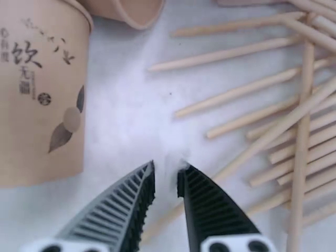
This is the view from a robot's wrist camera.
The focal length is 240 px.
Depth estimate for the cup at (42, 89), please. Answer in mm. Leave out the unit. 105
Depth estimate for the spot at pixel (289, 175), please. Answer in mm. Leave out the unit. 124
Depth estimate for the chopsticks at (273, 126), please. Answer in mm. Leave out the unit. 130
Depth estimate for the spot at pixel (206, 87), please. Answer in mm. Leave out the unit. 142
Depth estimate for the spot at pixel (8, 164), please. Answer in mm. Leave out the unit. 97
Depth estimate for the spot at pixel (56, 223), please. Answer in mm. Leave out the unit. 145
